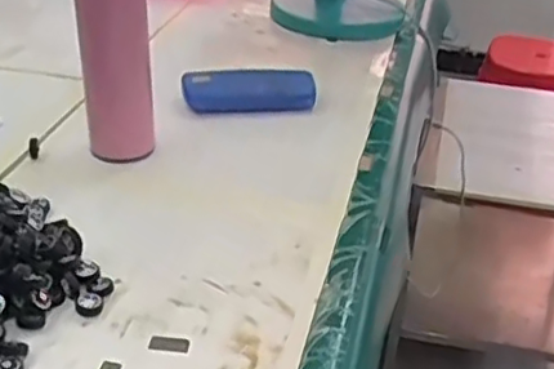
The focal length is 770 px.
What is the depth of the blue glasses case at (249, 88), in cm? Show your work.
Edges: (182, 93), (316, 89)
Real size: about 14.8 cm
Size in the image = sqrt((316 - 182)^2 + (93 - 89)^2) = 134 px
Depth = focal length * real size / size in the image = 770 * 14.8 / 134 = 85.0 cm
